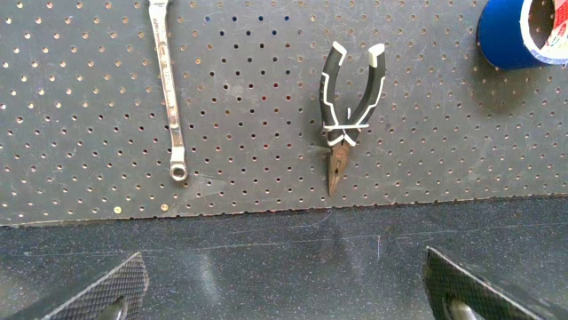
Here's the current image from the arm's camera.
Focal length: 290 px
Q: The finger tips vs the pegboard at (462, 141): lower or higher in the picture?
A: lower
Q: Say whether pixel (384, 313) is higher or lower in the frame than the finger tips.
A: lower
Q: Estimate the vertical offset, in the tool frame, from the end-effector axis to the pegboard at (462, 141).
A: 54 mm down
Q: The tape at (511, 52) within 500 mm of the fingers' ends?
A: yes
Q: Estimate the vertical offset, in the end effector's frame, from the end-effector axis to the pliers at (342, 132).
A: 28 mm down
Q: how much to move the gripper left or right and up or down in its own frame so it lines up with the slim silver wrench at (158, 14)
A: 124 mm left, 77 mm up
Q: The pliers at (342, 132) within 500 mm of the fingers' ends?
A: yes
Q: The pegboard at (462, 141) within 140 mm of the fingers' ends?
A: no
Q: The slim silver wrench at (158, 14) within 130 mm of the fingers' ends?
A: no
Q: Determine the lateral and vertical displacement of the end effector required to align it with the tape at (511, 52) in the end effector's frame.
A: 206 mm right, 46 mm up
